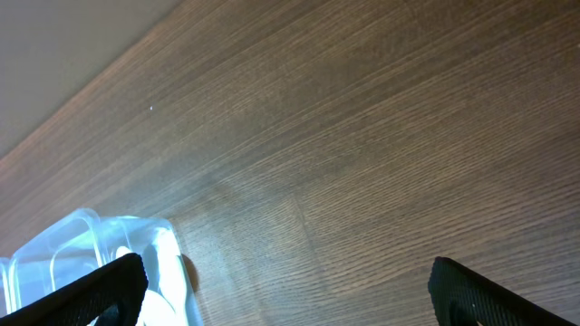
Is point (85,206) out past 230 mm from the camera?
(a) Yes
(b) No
(a) Yes

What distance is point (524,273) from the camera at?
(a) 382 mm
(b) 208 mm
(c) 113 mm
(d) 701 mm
(b) 208 mm

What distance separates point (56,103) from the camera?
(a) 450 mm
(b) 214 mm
(a) 450 mm

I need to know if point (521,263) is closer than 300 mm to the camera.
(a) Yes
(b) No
(a) Yes

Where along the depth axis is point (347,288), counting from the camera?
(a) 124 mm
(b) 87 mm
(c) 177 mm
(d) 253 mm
(d) 253 mm

